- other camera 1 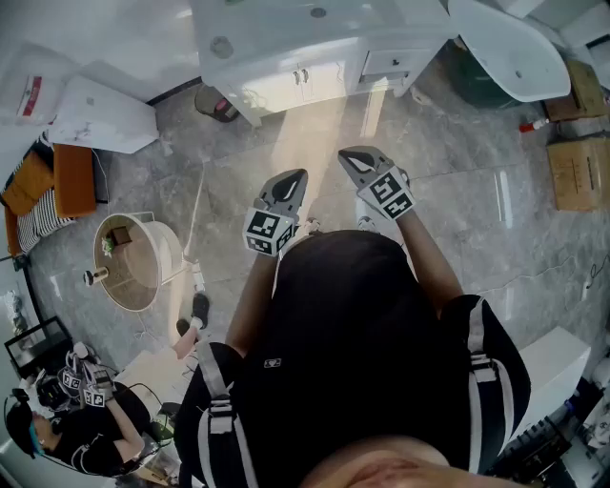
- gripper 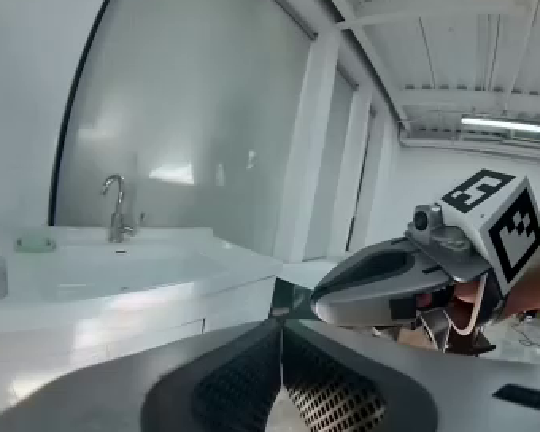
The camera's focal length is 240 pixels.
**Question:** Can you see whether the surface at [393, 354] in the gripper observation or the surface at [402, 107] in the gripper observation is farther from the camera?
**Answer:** surface at [402, 107] in the gripper observation

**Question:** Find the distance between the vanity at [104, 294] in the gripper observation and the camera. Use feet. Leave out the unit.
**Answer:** 1.4

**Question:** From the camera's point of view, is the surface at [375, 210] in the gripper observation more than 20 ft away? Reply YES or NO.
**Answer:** NO

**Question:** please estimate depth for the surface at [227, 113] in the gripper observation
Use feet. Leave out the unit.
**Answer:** 4.4

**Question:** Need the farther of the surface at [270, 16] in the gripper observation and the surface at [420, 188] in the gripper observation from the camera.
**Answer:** surface at [420, 188] in the gripper observation

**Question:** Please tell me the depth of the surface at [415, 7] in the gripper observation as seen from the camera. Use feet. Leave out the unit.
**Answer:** 4.5

